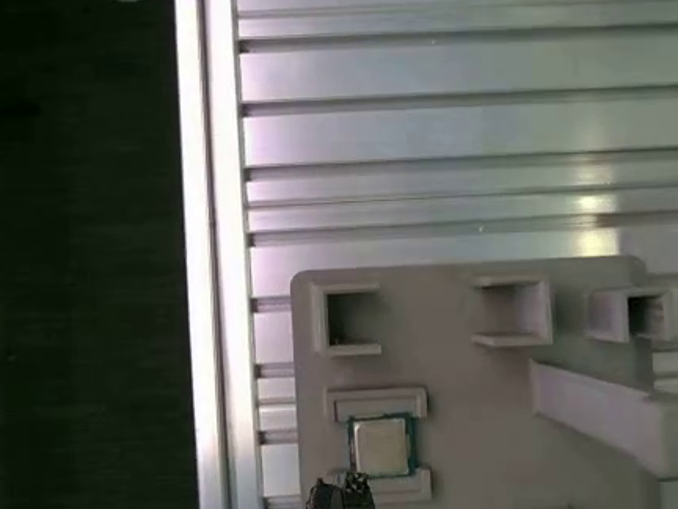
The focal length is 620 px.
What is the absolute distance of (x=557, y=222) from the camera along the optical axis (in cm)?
39.3

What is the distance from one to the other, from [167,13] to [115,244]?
1.570 feet

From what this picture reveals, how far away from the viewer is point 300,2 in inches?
15.27

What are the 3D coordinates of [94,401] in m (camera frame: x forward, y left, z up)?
(1.186, 0.479, -0.288)

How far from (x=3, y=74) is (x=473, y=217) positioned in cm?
116.8

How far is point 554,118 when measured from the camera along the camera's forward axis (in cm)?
39.6

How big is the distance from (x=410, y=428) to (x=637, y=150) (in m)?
0.225

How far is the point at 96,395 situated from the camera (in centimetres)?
118.7

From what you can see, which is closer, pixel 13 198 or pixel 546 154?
pixel 546 154

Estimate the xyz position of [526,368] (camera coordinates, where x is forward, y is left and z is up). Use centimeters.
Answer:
(37.9, -11.3, -6.9)

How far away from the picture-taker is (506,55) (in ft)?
1.299

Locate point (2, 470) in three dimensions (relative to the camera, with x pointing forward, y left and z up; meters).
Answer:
(1.162, 0.657, -0.421)

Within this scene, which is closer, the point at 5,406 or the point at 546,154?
the point at 546,154

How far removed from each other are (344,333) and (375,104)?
143mm

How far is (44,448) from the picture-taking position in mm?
1172

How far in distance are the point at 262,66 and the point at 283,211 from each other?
0.298ft

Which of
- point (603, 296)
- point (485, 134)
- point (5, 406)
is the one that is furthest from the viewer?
point (5, 406)

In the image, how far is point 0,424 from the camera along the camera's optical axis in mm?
1168

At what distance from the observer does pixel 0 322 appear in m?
1.183

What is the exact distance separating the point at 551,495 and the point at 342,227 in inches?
8.08

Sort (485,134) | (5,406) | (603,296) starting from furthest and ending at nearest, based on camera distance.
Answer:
(5,406) > (485,134) > (603,296)

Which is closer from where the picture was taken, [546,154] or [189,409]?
[546,154]

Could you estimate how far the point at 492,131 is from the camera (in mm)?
393
